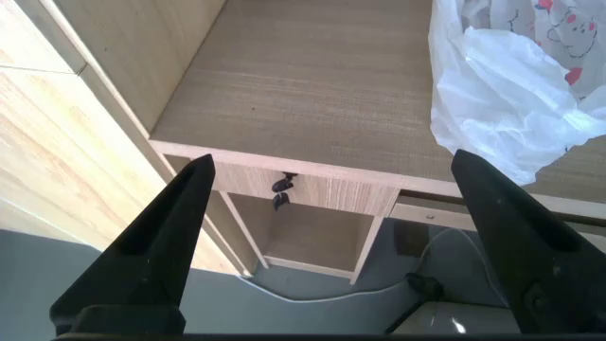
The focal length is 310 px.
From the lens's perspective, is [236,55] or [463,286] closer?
[236,55]

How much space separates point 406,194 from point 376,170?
0.355 ft

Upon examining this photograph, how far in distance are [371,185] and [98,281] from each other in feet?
1.11

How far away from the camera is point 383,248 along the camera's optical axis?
95.2 centimetres

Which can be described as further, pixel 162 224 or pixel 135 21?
pixel 135 21

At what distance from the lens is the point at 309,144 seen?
0.35m

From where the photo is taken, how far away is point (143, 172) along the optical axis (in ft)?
1.35

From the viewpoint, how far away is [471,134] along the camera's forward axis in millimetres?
286

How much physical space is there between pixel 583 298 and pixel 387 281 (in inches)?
35.27

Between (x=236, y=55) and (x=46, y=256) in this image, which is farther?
(x=46, y=256)

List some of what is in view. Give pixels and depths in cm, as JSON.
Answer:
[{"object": "bag", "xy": [512, 85], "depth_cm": 26.7}, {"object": "small black handle", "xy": [280, 188], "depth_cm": 39.0}]

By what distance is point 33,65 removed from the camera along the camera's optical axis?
27.1cm

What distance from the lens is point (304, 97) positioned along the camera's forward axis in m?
0.39

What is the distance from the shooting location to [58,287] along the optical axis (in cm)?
96.0

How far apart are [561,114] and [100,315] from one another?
318 millimetres

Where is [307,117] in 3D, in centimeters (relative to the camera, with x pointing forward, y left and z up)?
(37.5, -0.7, 7.1)

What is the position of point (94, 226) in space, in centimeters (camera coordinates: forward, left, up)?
(69.3, 46.3, -11.0)

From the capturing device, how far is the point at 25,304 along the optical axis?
0.94m
